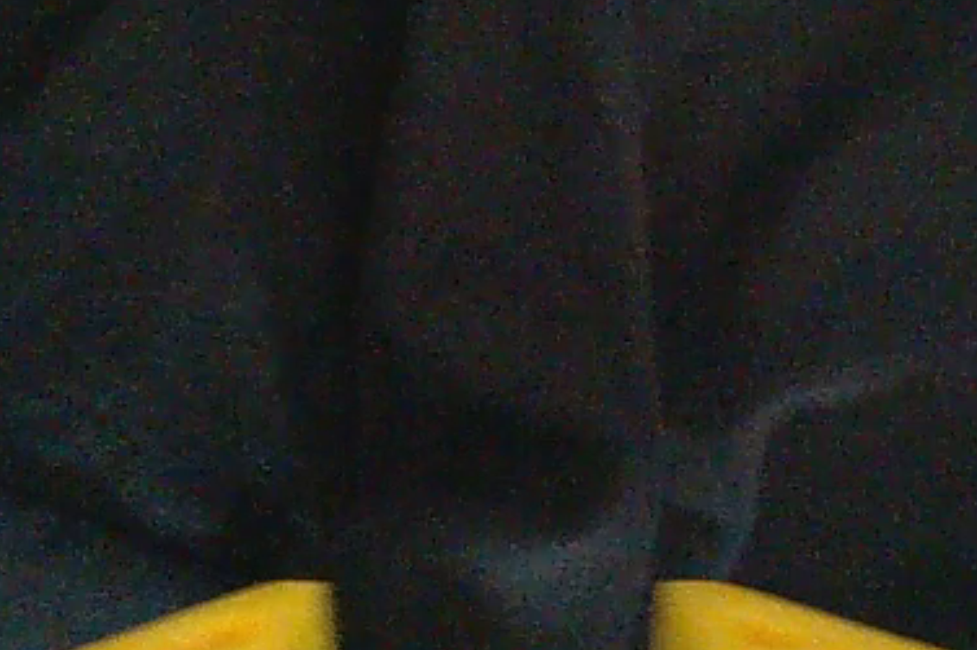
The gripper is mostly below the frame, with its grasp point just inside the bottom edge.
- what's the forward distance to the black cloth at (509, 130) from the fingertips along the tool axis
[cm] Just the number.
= 5.0
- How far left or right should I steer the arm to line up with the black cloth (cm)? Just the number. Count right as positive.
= 0.2
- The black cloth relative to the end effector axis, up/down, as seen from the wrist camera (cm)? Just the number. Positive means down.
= -3.1
